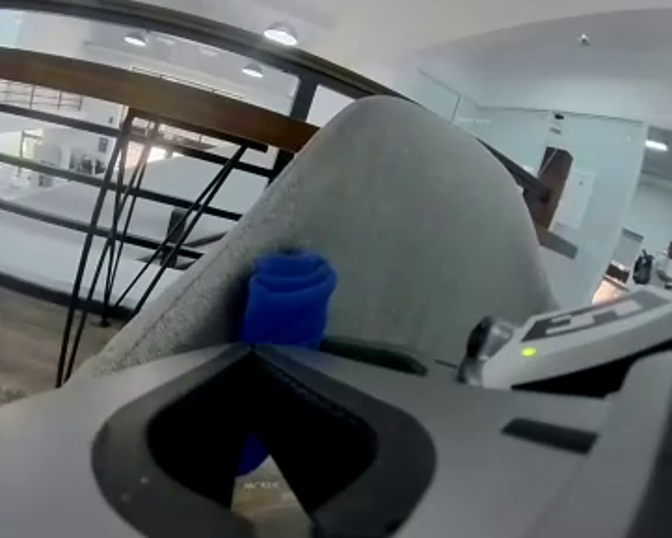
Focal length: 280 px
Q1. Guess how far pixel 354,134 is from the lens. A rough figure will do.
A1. ~0.20m

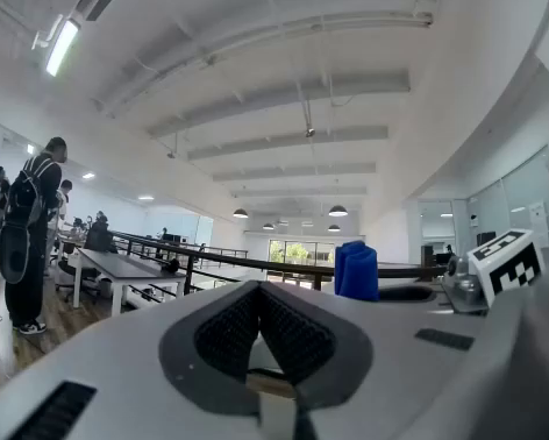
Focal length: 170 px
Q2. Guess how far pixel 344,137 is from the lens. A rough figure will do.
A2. ~3.61m

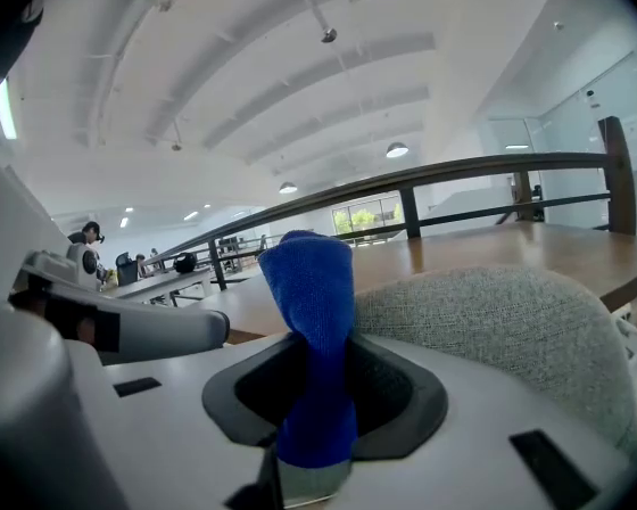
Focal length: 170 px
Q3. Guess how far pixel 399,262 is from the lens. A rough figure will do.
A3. ~0.36m

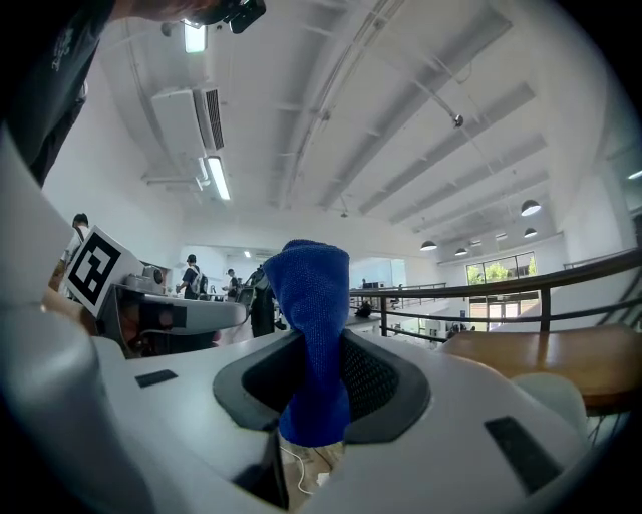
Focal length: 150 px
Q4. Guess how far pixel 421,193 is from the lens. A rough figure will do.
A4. ~3.86m

